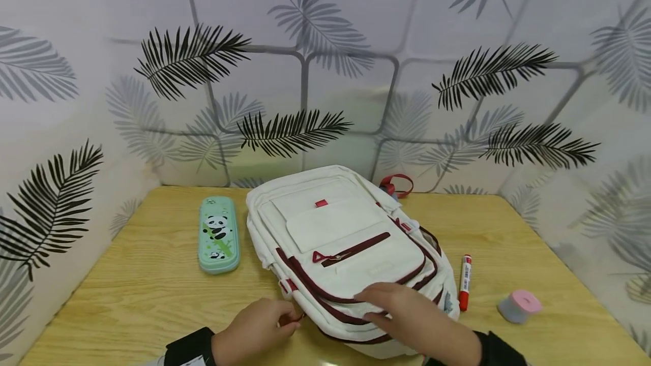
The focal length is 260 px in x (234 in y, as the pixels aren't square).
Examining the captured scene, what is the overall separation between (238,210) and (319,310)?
0.356 meters

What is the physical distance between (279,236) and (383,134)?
0.368 meters

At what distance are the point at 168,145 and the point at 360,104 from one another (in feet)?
1.536

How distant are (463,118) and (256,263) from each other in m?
0.579

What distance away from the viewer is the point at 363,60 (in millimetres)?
529

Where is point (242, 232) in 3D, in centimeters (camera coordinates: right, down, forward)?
(-18.8, 12.5, 60.2)

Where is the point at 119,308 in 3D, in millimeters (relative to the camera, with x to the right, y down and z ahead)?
(-353, 239, 453)

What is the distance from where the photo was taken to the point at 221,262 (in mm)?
503

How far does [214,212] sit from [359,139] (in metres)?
0.398

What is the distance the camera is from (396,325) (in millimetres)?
301

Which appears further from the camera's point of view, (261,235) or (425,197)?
(425,197)

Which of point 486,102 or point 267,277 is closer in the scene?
point 267,277

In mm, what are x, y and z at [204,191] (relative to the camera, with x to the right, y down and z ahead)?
(-335, 23, 737)

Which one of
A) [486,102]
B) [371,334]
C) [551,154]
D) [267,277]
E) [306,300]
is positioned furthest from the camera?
[551,154]

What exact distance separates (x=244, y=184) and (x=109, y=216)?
0.992ft

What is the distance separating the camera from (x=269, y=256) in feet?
1.595

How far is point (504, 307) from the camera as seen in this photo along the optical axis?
49.1 centimetres

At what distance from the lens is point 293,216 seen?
1.797 feet

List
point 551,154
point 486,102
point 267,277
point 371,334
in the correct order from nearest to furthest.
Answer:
point 371,334
point 267,277
point 486,102
point 551,154

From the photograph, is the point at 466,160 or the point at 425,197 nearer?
the point at 466,160

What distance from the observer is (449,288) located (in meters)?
0.463

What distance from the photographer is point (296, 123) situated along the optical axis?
0.612 meters

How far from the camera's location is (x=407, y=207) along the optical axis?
2.426 ft
